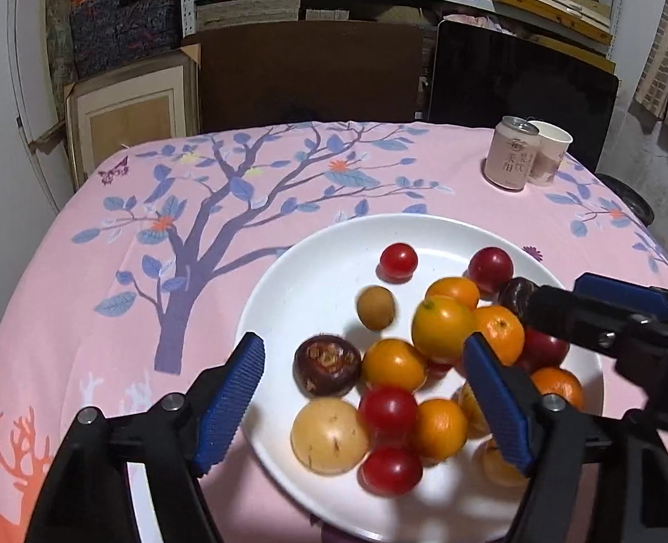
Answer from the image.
Say which is nearer to the lens: point <492, 199> or point <538, 237>.
It looks like point <538, 237> is nearer.

Can you tell me which is farther away, point <629, 340> or point <426, 173>?
That would be point <426, 173>.

From the camera, how far is point <305, 191>?
14.2 inches.

Judging by depth only, is point <367, 315> nearer to the viewer than point <609, 315>? (Y/N)
N.

